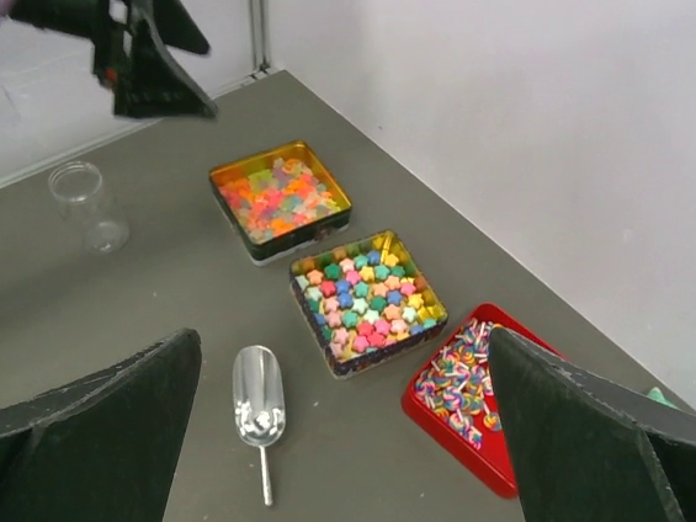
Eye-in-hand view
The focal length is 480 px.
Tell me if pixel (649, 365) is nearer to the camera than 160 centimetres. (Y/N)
Y.
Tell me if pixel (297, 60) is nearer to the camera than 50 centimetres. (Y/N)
N.
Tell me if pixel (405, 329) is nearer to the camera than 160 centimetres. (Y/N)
Y.
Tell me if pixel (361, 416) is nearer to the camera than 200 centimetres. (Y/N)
Y.
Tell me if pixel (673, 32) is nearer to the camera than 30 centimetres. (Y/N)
N.
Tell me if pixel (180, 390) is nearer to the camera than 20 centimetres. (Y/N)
Y.
